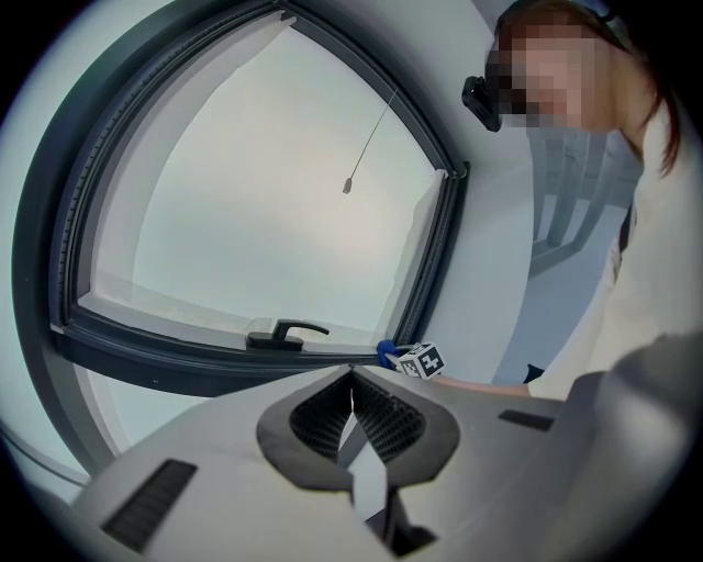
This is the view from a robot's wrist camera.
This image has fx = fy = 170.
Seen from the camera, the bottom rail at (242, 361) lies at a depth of 24.5 centimetres.
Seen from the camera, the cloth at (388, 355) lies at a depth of 47.7 centimetres.
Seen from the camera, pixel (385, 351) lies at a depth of 49.2 centimetres.
